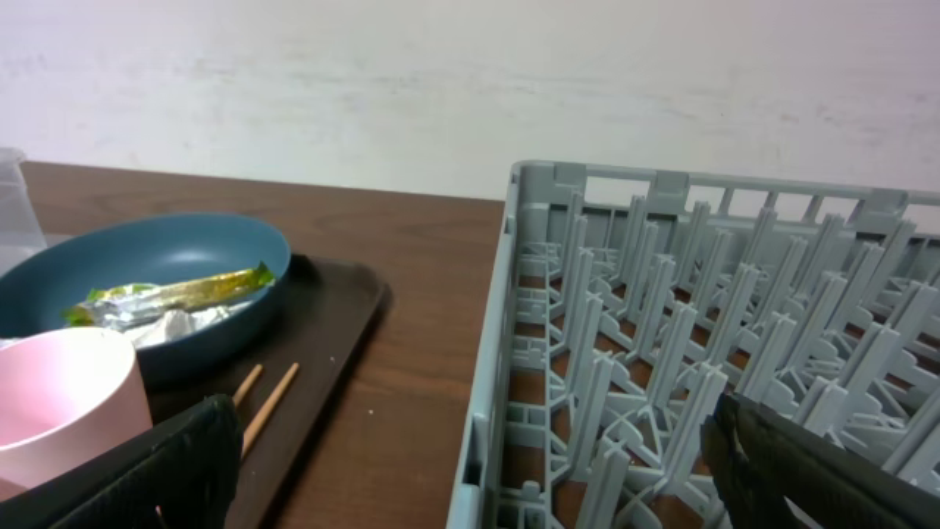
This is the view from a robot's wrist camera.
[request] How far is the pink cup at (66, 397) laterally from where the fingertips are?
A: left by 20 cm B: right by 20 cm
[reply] A
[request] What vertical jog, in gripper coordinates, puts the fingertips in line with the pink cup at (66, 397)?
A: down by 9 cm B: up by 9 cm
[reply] A
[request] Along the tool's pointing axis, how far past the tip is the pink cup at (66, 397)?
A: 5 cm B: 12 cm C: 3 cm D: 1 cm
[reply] B
